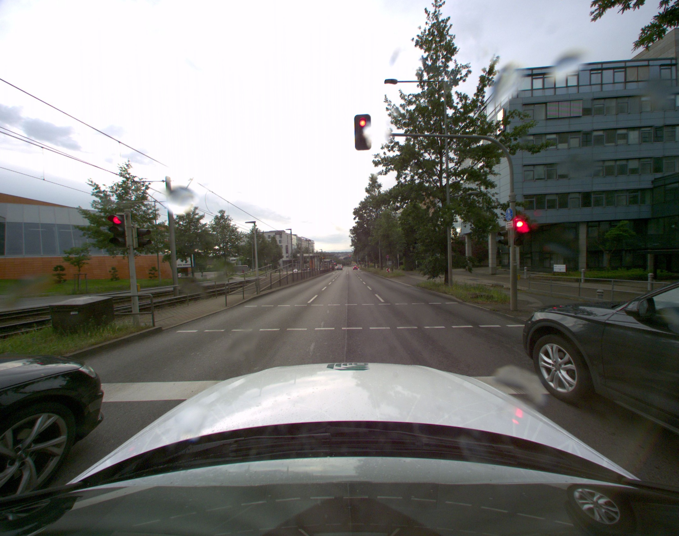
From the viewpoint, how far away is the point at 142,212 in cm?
3180

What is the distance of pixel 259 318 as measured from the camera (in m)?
7.84

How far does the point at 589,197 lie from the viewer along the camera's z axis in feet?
94.7

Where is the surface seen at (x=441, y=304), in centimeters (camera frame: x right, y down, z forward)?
(380, 148, 997)

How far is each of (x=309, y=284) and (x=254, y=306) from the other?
13377 millimetres

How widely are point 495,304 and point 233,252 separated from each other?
162 feet

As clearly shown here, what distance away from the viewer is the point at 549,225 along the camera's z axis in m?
34.3

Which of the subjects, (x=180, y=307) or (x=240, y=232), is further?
(x=240, y=232)

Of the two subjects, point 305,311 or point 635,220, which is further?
point 635,220

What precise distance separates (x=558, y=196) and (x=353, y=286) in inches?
1066

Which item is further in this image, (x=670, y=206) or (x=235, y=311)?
(x=670, y=206)

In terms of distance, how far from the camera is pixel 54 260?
35546mm

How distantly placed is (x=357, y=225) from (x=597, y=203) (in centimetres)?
3431

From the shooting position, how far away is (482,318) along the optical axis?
7269 millimetres

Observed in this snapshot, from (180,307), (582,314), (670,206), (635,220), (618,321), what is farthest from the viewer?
(635,220)

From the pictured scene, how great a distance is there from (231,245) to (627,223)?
191 feet

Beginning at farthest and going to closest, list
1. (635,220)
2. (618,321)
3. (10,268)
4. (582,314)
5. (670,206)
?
(10,268), (635,220), (670,206), (582,314), (618,321)

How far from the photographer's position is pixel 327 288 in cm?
1881

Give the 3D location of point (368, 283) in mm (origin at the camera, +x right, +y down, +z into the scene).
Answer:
(2199, 1537, 23379)

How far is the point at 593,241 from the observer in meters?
29.5

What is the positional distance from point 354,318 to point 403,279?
870 inches

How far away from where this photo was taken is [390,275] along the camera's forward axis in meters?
34.7

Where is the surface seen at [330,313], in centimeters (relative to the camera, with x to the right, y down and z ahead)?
(-44, 155, 843)
